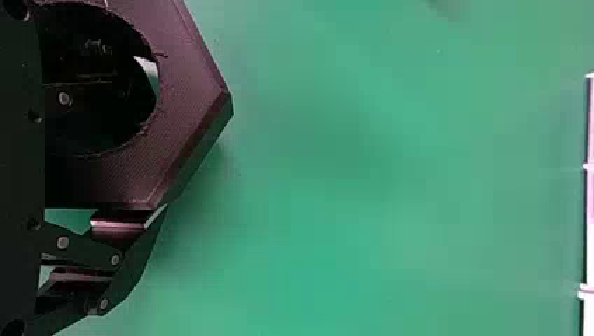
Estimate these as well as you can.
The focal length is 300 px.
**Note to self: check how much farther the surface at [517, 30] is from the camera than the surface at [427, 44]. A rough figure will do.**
3 inches.

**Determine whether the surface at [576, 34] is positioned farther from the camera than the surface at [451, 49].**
yes

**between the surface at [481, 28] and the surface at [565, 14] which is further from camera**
The surface at [565, 14], it's more distant.

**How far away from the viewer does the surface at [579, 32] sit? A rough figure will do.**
17 inches or so.

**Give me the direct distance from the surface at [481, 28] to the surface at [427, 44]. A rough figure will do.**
About 4 inches apart.

